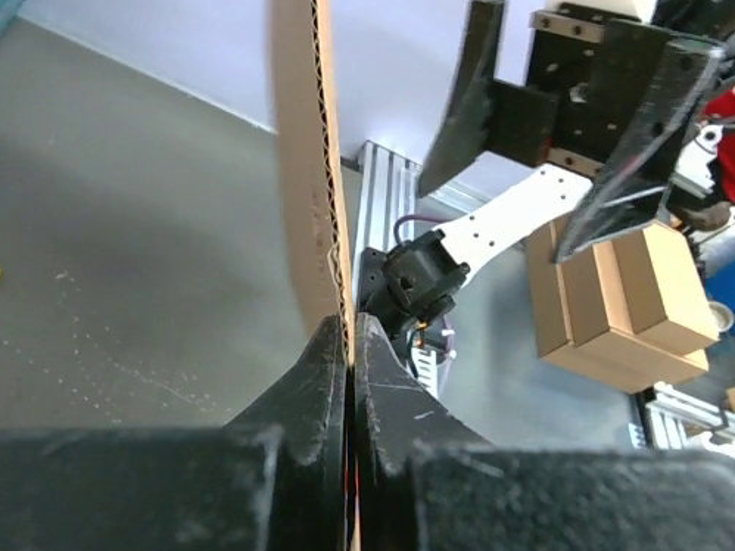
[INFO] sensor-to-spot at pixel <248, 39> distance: 771 mm
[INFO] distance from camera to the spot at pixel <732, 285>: 2854 mm
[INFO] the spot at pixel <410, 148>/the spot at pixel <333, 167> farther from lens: The spot at pixel <410, 148>
